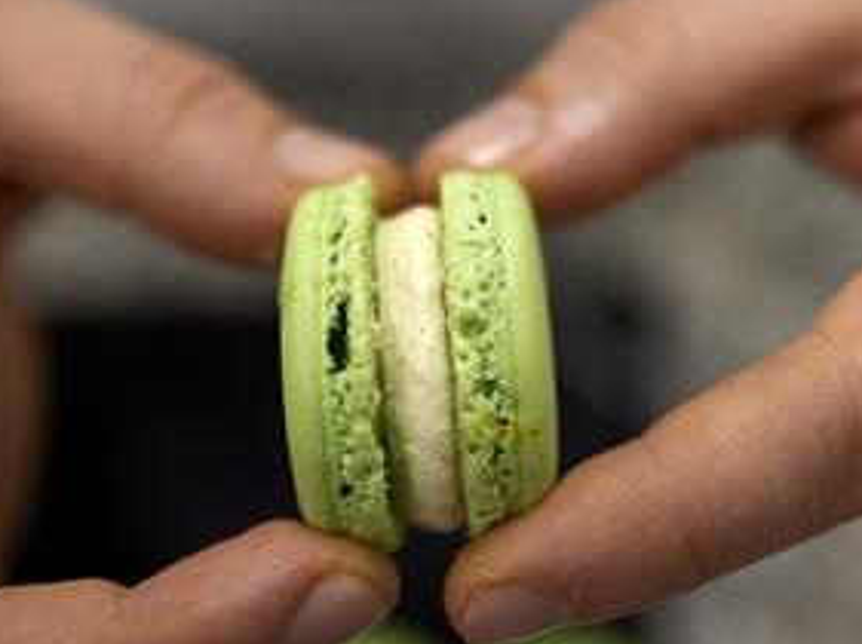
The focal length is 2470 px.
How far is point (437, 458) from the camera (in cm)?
31.5
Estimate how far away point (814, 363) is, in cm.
31.3
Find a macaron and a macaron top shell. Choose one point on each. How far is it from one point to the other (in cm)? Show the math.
Macaron: at (418, 360), depth ≈ 31.3 cm
Macaron top shell: at (335, 366), depth ≈ 30.8 cm
Offset in the image plane ≈ 1.0 cm
Depth offset = 31.3 − 30.8 = 0.5 cm
Distance = √(offset in the image plane² + depth offset²) = √(1.0² + 0.5²) = 1.1 cm
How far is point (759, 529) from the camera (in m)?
0.310
